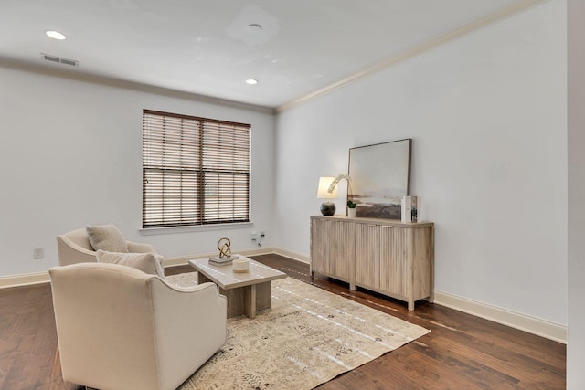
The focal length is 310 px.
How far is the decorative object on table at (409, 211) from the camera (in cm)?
333.6
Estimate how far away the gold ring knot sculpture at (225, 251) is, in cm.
327.1
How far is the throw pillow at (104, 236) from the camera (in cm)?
279.1
